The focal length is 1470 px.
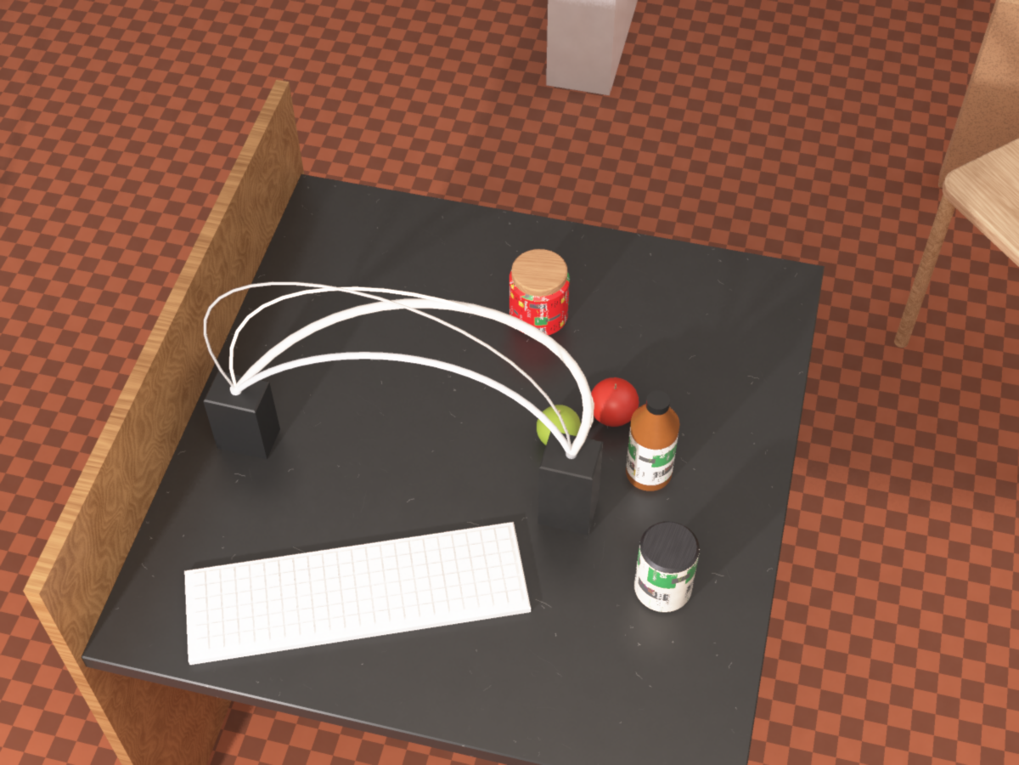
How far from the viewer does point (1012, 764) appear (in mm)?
2448

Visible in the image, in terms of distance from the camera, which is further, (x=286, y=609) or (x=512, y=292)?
(x=512, y=292)

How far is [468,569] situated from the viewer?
1.901m

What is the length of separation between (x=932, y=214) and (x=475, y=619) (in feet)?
5.784

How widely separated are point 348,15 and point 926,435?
1732 millimetres

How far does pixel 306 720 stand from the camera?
2501 millimetres

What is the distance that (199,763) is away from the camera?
94.97 inches

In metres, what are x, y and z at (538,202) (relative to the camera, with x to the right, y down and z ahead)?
(0.064, -0.394, 3.214)

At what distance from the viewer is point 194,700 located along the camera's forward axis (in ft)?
7.639

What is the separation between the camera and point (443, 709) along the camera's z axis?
5.918 ft

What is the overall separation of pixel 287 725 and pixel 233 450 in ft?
2.230

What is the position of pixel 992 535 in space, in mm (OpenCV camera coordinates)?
(893, 282, 2710)

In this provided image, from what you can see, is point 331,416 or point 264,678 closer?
point 264,678

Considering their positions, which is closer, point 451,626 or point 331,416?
point 451,626

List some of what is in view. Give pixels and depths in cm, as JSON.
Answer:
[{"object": "bottle", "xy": [652, 443], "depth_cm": 189.8}, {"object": "keyboard", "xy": [353, 592], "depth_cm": 188.1}]

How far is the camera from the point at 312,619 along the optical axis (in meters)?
1.859

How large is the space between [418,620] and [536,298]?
1.634ft

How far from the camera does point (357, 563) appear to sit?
1907mm
